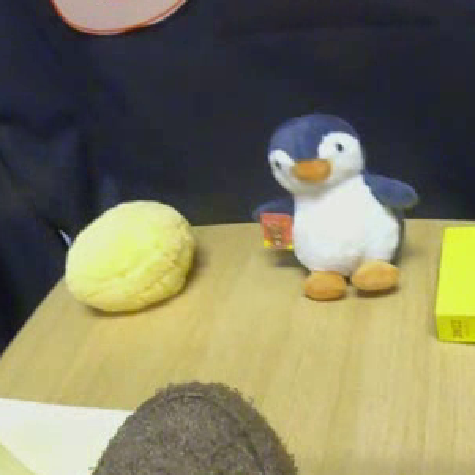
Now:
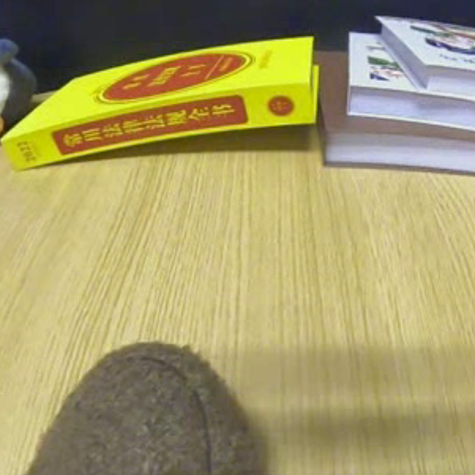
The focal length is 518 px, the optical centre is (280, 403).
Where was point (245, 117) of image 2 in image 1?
out of view
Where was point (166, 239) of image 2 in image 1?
out of view
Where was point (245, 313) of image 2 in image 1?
out of view
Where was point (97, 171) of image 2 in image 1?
out of view
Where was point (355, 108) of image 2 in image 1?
out of view
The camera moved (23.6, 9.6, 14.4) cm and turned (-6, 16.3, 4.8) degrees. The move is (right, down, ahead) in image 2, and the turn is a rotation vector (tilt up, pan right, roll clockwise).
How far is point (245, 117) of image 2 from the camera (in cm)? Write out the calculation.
In image 1: out of view, so can't triangulate
Depth ≈ 31.6 cm
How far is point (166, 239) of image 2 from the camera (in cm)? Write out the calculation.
In image 1: out of view, so can't triangulate
Depth ≈ 29.2 cm
